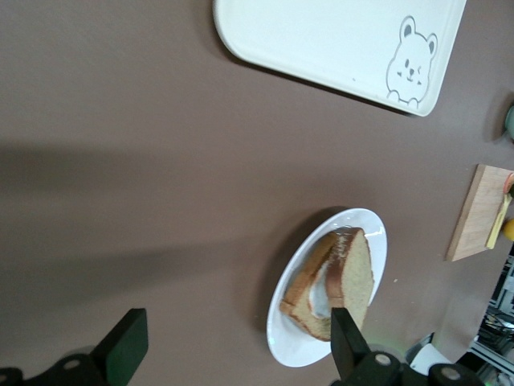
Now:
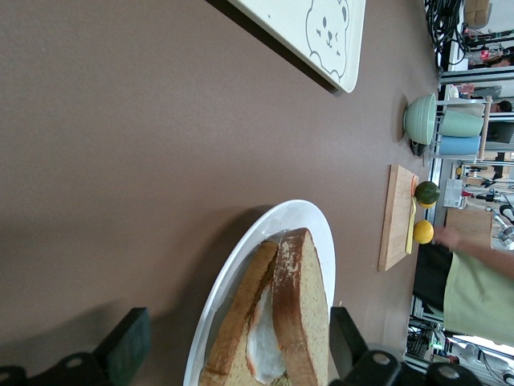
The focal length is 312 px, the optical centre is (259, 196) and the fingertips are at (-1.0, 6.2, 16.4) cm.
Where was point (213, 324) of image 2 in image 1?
[291, 276]
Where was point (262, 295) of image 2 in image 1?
[322, 266]
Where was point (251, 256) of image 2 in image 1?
[320, 240]
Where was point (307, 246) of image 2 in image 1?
[357, 240]
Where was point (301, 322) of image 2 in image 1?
[341, 287]
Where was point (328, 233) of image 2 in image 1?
[382, 230]
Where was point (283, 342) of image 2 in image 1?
[328, 295]
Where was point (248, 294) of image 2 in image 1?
[314, 264]
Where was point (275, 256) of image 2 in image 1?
[334, 244]
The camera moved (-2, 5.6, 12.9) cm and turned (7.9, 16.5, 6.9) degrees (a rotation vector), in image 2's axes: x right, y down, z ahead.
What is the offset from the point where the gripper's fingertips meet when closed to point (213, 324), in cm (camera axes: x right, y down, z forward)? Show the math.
In image 1: (291, 276)
Lens distortion: small
Without the rotation = (291, 276) rotated by (-7.9, -16.5, -6.9) degrees = (213, 326)
Disparity in y = 326 - 324 = 2 px, too small to triangulate
Depth ≈ 21.3 cm
Right of the camera = (x - centre x) × depth / focal length = (213 - 259) × 21.3 / 312 = -3.1 cm
Down from the camera = (y - centre y) × depth / focal length = (324 - 196) × 21.3 / 312 = 8.7 cm
Offset = (right, down, depth) - fingertips = (-3.1, 8.7, 21.3) - (-1.0, 6.2, 16.4) = (-2.1, 2.5, 4.9) cm
Would closing now pinch that exact spot? no
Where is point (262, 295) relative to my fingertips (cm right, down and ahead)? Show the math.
In image 1: (322, 266)
Lens distortion: small
Without the rotation = (322, 266) rotated by (-7.9, -16.5, -6.9) degrees = (243, 308)
Disparity in x = 243 - 262 = -19 px
Pixels from centre = 243 - 259 = -16 px
Depth = (focal length × move right - pixels from centre × move ahead) / disparity = (312 × (-2) - (-16) × 12.9) / (-19) = (-624 - (-206.4)) / (-19) = -417.6 / (-19) = 22.0 cm
Right of the camera = (x - centre x) × depth / focal length = (262 - 259) × 22.0 / 312 = 0.2 cm
Down from the camera = (y - centre y) × depth / focal length = (295 - 196) × 22.0 / 312 = 7.0 cm
Offset = (right, down, depth) - fingertips = (0.2, 7.0, 22.0) - (-1.0, 6.2, 16.4) = (1.2, 0.8, 5.6) cm
Would closing now pinch that exact spot? no
